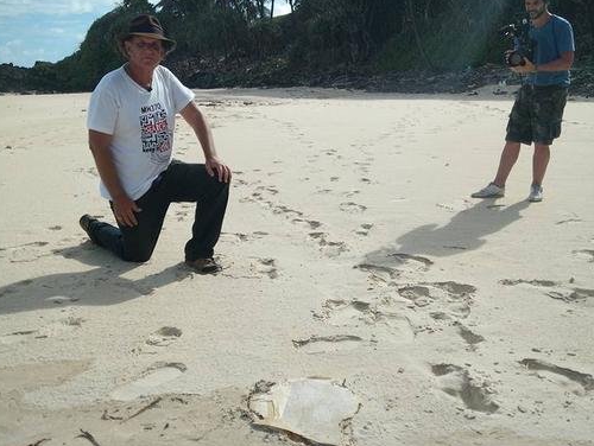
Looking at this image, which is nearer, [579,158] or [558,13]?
[579,158]

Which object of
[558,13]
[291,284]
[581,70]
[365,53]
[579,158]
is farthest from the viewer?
[365,53]

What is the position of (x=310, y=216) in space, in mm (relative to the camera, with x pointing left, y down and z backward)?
(-96, -45, -4071)

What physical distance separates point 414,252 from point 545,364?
129 centimetres

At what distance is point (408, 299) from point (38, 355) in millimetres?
1601

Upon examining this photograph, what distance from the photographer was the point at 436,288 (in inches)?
111

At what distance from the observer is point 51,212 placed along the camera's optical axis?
14.2ft

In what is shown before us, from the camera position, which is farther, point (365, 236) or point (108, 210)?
point (108, 210)

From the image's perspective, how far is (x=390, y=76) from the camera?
75.5 feet

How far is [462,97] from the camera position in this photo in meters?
13.9

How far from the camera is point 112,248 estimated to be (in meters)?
3.38

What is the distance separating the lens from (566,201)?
168 inches

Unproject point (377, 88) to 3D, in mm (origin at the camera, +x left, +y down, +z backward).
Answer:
(-2761, -4640, -19951)

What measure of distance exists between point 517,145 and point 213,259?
266 cm

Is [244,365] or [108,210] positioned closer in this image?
[244,365]

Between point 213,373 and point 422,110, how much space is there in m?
9.17

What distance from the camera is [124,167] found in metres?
3.12

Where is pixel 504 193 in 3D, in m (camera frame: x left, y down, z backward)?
(-1.64, -0.23, -4.58)

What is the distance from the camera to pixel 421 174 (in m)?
5.21

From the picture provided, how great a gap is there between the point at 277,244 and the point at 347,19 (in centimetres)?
2590

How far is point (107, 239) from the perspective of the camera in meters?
3.39

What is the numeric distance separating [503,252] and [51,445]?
8.34ft

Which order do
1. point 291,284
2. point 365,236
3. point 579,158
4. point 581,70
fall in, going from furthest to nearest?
point 581,70 → point 579,158 → point 365,236 → point 291,284
